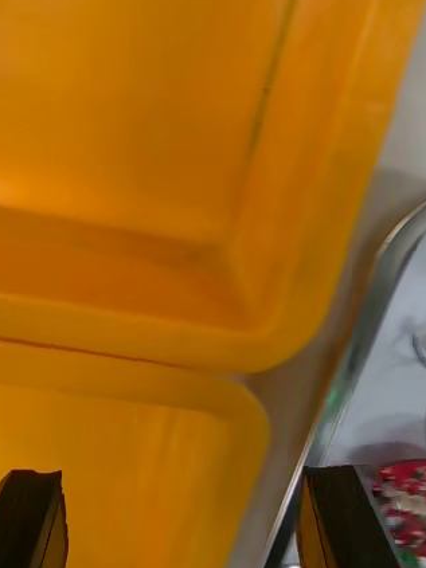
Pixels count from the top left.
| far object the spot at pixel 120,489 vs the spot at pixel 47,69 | The spot at pixel 120,489 |
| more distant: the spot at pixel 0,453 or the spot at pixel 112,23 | The spot at pixel 0,453 |
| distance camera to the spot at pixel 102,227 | 21.6 cm |
